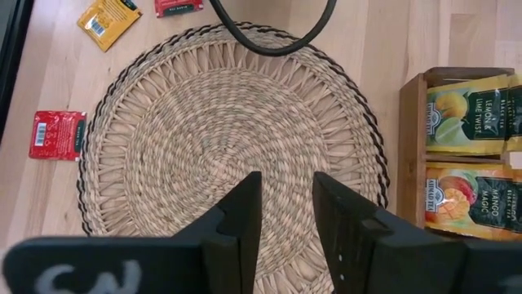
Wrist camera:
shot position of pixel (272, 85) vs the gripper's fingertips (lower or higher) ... higher
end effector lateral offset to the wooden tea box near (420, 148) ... right by 6 inches
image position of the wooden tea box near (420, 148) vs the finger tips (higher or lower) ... higher
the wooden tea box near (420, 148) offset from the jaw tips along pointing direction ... 5 inches
